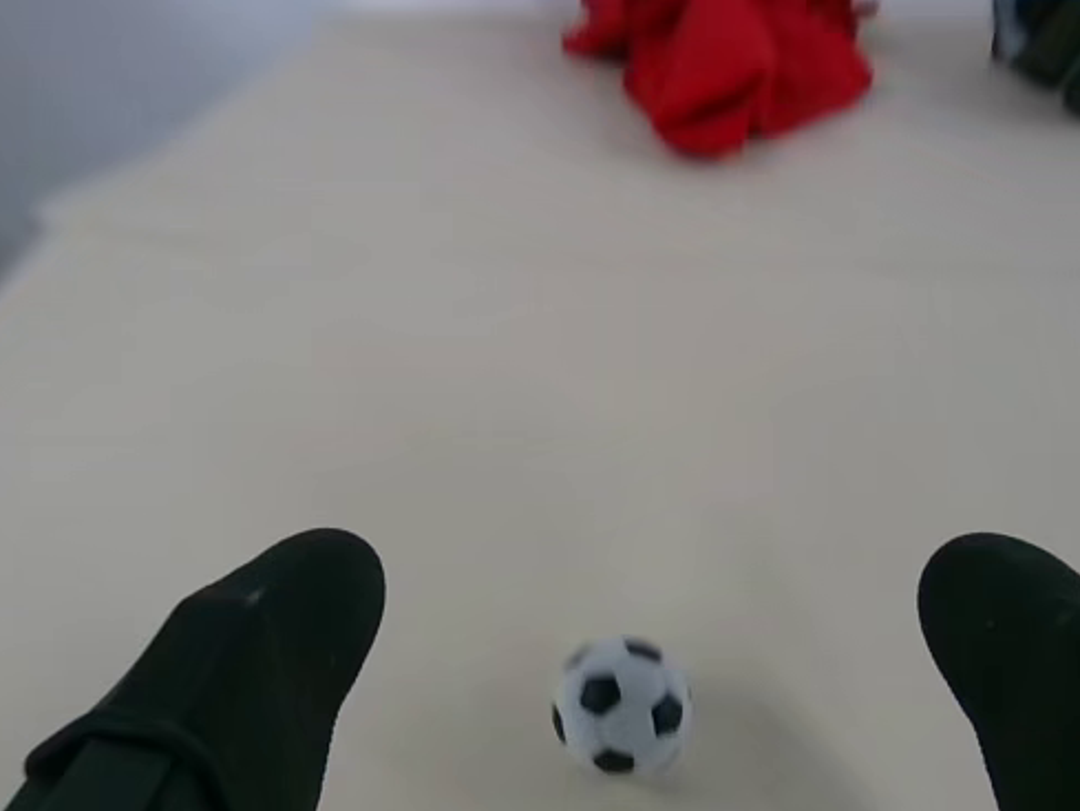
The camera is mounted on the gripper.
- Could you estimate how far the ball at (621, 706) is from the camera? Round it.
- 15 cm.
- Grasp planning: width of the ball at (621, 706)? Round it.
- 2 cm.
